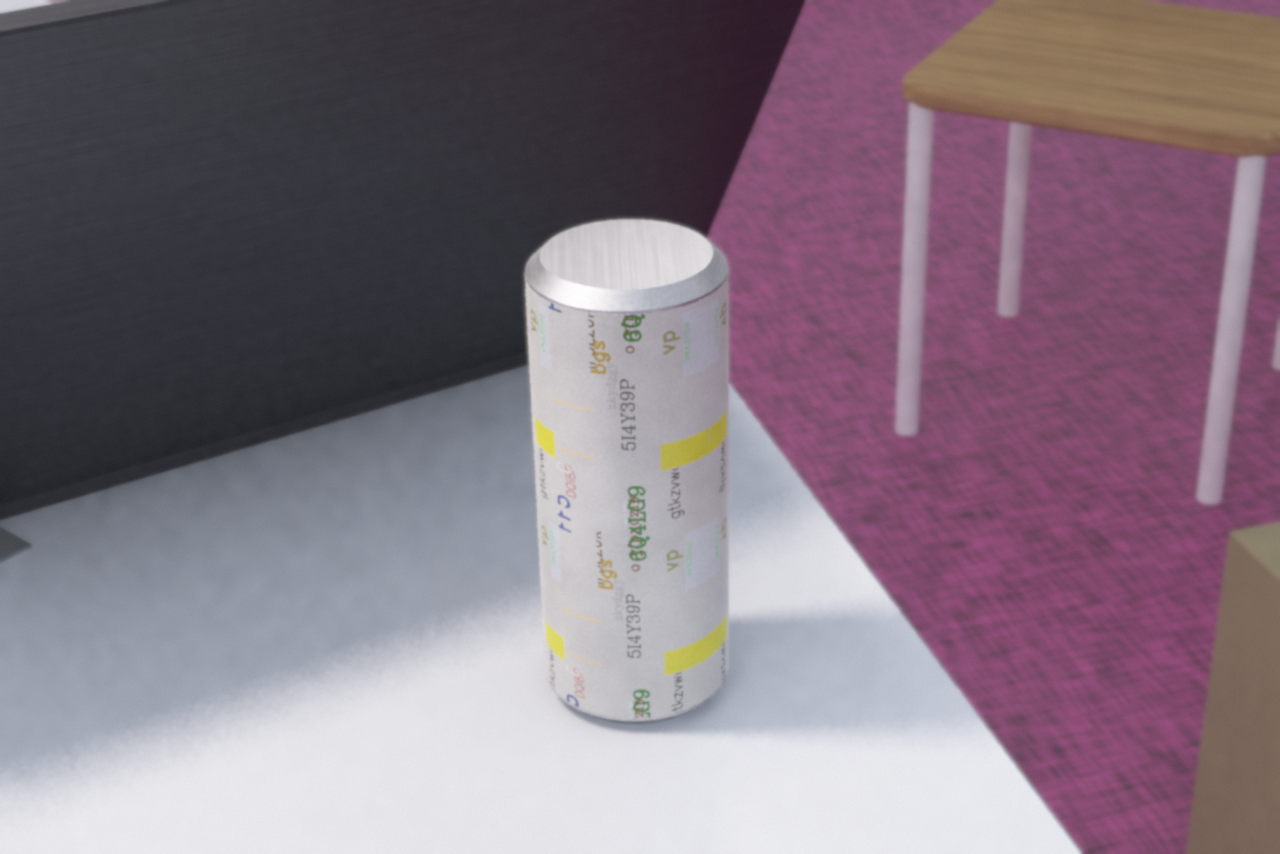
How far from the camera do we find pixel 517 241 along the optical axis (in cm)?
70.5

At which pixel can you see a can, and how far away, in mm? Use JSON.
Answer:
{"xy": [631, 465], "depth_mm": 537}

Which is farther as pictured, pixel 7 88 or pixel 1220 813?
pixel 1220 813

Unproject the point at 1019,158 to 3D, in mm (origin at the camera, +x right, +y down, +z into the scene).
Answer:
(507, -359, 2772)

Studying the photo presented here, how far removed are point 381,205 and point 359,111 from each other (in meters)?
0.049

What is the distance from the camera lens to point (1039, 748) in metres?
2.032

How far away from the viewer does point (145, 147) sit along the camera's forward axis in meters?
0.572

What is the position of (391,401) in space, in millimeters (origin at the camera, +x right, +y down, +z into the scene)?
(-89, -9, 747)

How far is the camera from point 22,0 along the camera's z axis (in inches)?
41.96

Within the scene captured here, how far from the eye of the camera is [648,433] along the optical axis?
0.533m

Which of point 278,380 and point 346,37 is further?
point 278,380

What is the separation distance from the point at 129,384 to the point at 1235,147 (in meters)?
1.778

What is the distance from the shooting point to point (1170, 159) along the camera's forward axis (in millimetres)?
3387

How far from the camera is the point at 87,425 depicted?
66.7cm

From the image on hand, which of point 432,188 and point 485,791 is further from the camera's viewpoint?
point 432,188

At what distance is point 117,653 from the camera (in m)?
0.618

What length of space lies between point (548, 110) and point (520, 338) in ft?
0.419

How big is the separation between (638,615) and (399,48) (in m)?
0.176
